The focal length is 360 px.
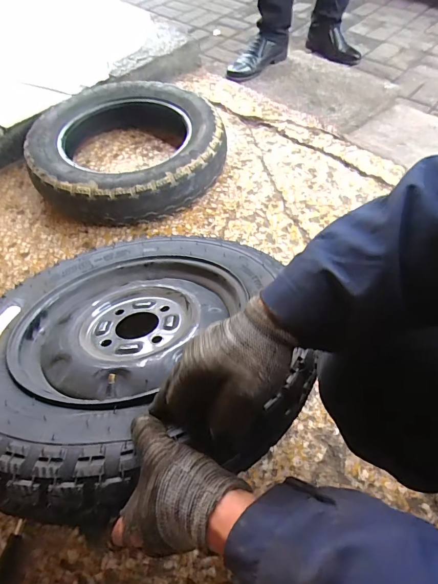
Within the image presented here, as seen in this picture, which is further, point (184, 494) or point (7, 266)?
point (7, 266)

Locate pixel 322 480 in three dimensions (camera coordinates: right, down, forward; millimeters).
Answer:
(150, 273, 520)

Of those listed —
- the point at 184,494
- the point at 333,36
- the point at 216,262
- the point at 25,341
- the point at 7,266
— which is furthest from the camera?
the point at 333,36

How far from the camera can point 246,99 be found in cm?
114.6

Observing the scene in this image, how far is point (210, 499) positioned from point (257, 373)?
0.094m

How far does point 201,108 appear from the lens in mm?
918

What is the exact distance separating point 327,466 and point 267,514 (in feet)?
1.113

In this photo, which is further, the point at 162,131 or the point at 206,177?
the point at 162,131

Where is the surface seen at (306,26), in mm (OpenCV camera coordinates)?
(471, -1434, 1934)

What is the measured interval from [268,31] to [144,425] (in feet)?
4.810

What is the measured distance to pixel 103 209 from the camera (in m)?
0.761

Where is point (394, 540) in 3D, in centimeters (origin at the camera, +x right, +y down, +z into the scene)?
(10.1, 14.3, 20.6)

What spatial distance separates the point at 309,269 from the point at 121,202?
584mm

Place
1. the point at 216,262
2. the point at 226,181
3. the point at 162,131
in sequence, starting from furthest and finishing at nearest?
the point at 162,131 → the point at 226,181 → the point at 216,262

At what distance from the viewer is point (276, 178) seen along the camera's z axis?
915 mm

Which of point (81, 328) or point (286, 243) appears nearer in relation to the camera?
point (81, 328)

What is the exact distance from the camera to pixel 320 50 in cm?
175.0

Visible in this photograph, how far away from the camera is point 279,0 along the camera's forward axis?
3.947ft

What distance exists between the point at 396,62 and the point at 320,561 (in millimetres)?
2040

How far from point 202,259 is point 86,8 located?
1397 mm

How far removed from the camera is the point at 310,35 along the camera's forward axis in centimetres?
168.7

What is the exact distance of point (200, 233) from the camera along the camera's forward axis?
2.666ft

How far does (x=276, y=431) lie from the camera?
35.8 centimetres
